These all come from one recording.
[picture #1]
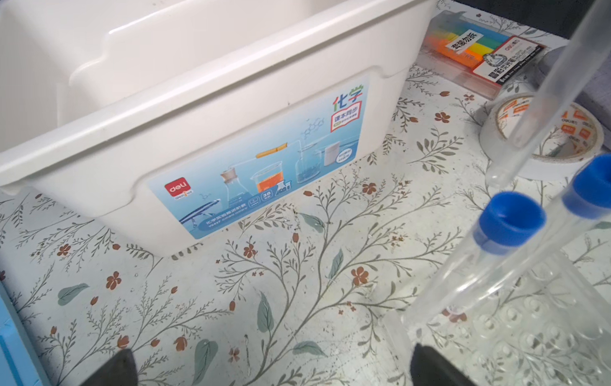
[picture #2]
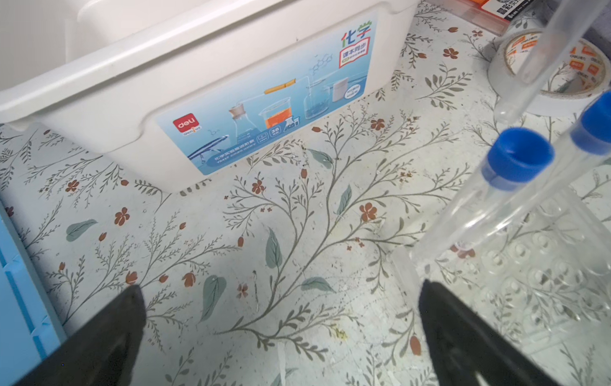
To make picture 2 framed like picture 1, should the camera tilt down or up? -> up
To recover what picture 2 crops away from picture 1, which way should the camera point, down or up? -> up
